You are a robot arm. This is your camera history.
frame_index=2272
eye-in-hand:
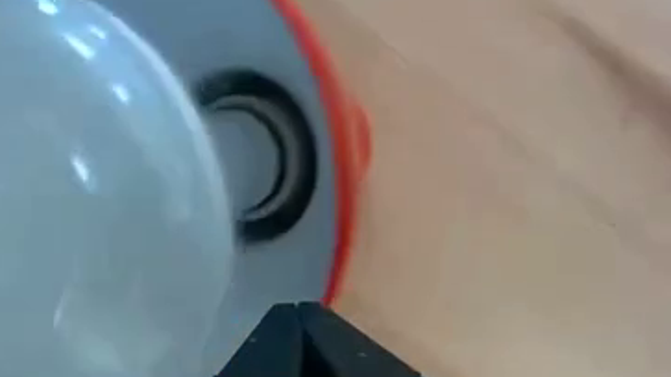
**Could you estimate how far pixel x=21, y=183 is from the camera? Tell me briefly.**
About 4.6 in from the camera.

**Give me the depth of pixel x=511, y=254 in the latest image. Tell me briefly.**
Approximately 9.7 in.

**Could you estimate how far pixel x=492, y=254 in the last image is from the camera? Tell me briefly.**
Approximately 9.7 in.

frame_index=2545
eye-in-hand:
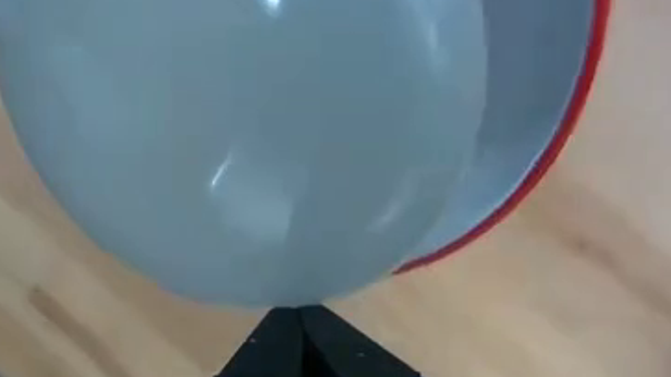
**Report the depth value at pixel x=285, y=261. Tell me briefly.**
Its depth is about 3.8 in.

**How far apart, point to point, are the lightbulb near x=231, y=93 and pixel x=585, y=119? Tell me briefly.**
Roughly 7.3 in in a straight line.

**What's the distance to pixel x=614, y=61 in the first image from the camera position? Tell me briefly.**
About 9.4 in from the camera.

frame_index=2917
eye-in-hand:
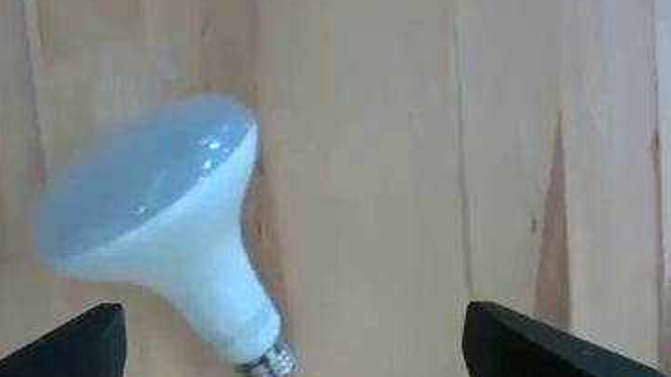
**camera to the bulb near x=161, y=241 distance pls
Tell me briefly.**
7.9 in from the camera.

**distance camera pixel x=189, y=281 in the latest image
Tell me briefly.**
Around 8.8 in.

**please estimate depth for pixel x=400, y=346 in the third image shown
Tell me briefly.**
Roughly 11.1 in.

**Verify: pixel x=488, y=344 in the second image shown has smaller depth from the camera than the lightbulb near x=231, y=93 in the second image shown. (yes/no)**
no

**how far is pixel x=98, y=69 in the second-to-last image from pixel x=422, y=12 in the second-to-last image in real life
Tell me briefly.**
Estimated: 2.1 in.

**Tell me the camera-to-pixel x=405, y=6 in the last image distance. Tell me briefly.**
Roughly 11.1 in.

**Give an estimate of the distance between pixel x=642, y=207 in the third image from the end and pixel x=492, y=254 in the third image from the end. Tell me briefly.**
Roughly 2.2 in in a straight line.

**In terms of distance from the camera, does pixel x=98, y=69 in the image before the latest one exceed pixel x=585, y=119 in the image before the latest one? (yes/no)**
no

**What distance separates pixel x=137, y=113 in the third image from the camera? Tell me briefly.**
It's about 10.4 in away.

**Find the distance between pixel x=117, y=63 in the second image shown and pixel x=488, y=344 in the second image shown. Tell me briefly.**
They're about 8.7 in apart.

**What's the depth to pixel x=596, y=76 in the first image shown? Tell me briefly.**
Looks like 9.5 in.

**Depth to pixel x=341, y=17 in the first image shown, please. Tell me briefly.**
It's about 10.4 in away.

